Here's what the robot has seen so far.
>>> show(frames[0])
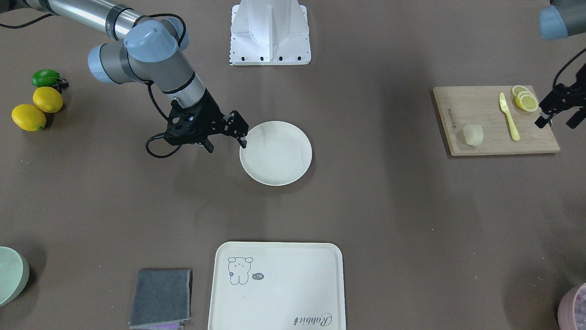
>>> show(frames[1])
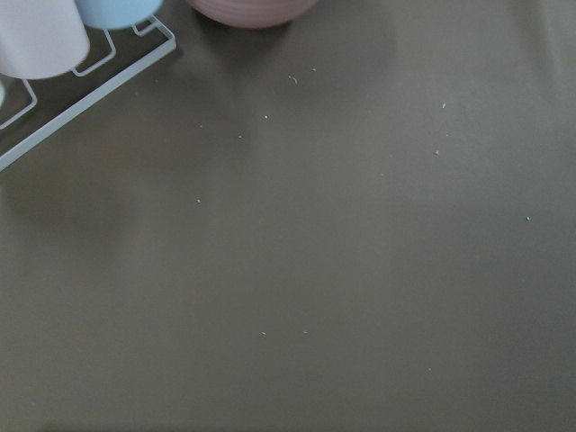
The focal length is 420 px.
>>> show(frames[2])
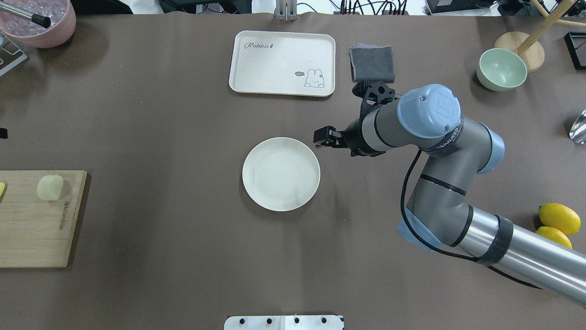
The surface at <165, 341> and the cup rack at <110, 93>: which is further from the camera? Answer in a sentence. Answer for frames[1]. I think the cup rack at <110, 93>.
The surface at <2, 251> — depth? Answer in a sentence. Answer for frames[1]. It's roughly 34.7 centimeters from the lens.
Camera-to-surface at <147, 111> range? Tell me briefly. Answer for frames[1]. 40.5 centimeters.
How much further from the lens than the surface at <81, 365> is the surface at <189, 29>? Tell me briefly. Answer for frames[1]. 11.3 centimeters behind.
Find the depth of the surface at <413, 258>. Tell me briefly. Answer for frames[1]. 39.2 centimeters.
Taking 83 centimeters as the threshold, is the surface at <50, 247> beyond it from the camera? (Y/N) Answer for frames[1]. N
